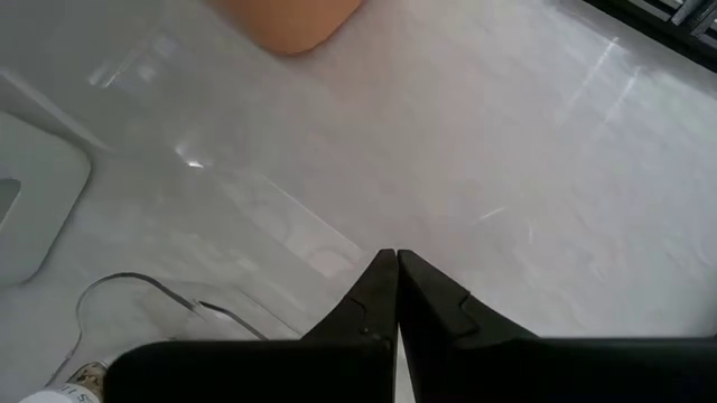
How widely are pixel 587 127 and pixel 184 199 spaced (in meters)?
0.341

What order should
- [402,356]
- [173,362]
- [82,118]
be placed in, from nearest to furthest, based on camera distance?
[173,362] → [402,356] → [82,118]

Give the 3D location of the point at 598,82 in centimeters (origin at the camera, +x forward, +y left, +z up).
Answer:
(29.5, -19.4, 9.9)

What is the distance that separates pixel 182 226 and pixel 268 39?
0.172 m

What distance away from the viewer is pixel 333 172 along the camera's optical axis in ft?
0.987

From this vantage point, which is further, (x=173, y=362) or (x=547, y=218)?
(x=547, y=218)

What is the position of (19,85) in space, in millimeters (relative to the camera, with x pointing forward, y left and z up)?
(335, 320, 109)

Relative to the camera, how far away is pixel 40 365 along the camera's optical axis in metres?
0.292

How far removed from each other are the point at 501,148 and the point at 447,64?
0.276ft

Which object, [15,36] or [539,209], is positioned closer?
[539,209]

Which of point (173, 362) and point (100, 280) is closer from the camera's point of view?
point (173, 362)

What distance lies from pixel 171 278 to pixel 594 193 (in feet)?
1.154

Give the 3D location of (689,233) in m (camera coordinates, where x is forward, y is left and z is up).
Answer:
(0.282, -0.256, -0.024)

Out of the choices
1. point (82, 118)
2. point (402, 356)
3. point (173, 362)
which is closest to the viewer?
point (173, 362)

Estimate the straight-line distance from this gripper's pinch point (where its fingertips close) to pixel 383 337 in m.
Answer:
0.052

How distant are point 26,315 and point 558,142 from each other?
465mm

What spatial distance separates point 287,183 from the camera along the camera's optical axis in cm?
30.2

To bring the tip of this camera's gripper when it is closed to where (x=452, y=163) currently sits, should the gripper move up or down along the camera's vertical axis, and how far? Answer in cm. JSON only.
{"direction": "up", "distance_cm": 5.1}

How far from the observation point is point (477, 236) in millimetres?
293

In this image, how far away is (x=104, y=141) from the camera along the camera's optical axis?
319 millimetres

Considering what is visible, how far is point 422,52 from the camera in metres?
0.309

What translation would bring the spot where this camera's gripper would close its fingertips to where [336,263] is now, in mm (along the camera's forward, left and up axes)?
(184, 32, -31)

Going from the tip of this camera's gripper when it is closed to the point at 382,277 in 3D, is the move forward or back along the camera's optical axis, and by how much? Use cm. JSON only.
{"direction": "back", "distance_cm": 2.5}

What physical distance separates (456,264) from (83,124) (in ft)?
1.149

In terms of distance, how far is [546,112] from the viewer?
0.971 ft

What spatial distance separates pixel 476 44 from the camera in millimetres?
306

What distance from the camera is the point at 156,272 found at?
29.8cm
